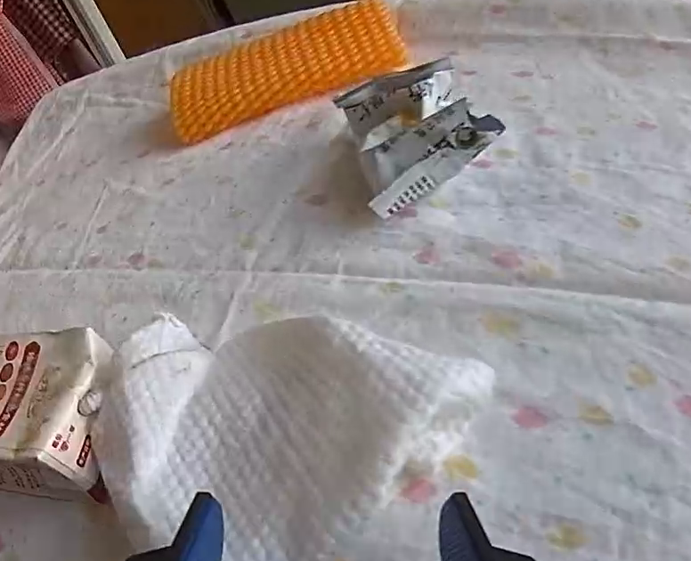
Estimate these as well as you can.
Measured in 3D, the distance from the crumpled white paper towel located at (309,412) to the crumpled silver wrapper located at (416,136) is 5 in.
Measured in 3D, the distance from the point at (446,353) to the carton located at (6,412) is 6 in.
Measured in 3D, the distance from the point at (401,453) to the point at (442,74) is 7 in.
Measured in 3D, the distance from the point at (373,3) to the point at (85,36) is 33 in.
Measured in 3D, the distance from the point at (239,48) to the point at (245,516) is 11 in.
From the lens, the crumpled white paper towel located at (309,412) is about 6 in away.
